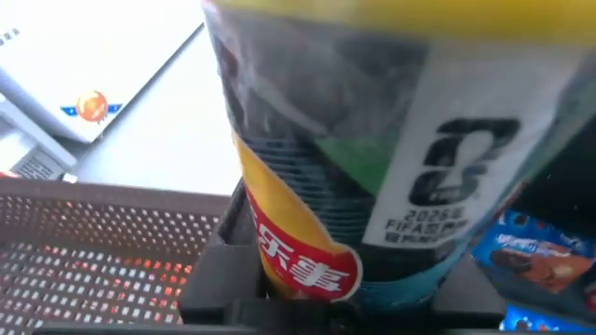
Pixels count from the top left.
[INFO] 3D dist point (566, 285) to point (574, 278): 1.8cm
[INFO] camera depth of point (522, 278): 49.2cm
